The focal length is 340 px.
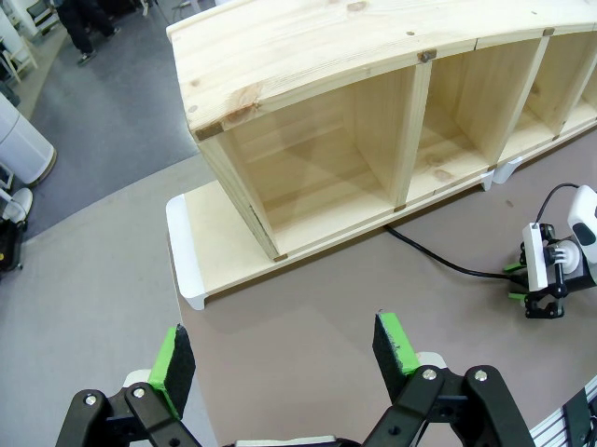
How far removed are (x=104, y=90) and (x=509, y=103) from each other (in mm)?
2489

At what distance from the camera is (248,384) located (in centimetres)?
47.1

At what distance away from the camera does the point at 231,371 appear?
484 mm

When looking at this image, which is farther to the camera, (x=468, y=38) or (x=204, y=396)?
(x=204, y=396)

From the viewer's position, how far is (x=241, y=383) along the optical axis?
1.556ft

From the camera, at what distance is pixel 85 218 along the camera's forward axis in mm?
1519

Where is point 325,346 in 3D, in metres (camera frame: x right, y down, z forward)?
(0.040, 0.175, 0.478)

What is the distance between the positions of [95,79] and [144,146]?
3.820ft

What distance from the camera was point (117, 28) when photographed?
2.560 metres

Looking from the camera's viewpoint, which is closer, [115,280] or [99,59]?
[115,280]

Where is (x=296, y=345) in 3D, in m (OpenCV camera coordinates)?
(-0.003, 0.176, 0.486)

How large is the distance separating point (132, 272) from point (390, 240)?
1188mm

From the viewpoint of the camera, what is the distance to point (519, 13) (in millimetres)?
266

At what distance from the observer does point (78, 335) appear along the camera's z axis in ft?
4.074

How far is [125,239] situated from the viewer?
4.634 feet

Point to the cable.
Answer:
[438, 260]

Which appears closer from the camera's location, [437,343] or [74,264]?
[437,343]

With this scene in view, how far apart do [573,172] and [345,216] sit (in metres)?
0.505
